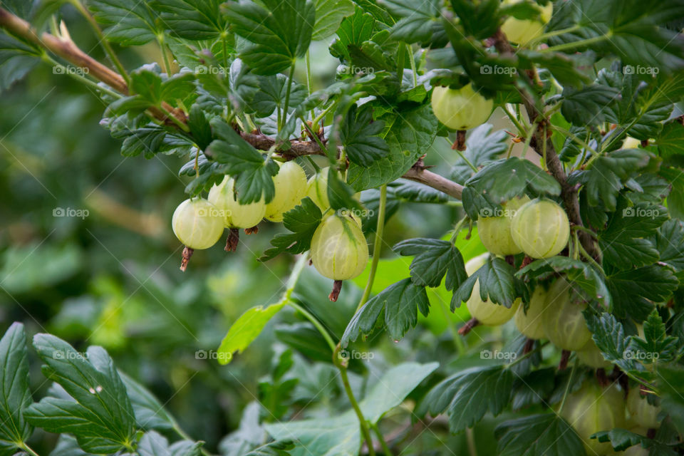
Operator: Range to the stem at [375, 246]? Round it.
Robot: Roughly 10 in
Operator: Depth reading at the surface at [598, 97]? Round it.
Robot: Roughly 8 in
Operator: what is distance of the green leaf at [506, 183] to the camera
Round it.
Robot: Roughly 8 in
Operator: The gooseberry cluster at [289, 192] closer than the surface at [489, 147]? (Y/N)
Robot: Y
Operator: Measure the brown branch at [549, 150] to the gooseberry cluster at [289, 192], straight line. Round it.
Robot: Roughly 3 in
